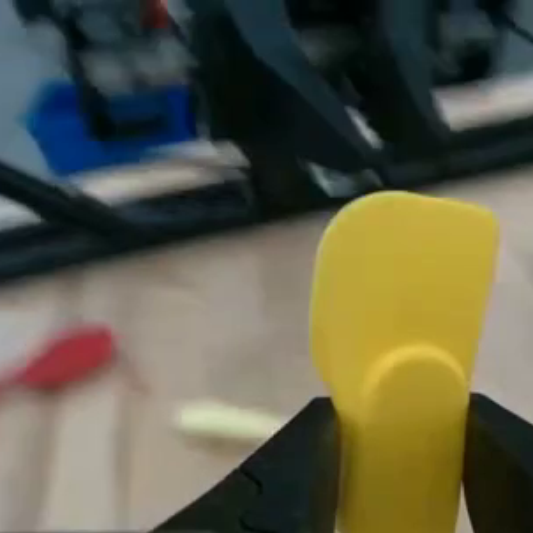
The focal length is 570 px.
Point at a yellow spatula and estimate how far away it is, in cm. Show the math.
Position in the image: (410, 244)
Endpoints: (313, 356), (468, 380)
Apparent span = sqrt((468 - 313)^2 + (380 - 356)^2) = 157 px
Actual span: about 2.6 cm
Distance from the camera = focal length * actual span / apparent span = 570 * 2.6 / 157 = 9.4 cm
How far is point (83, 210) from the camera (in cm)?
45.0
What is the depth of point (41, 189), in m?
0.429
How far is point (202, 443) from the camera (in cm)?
33.4
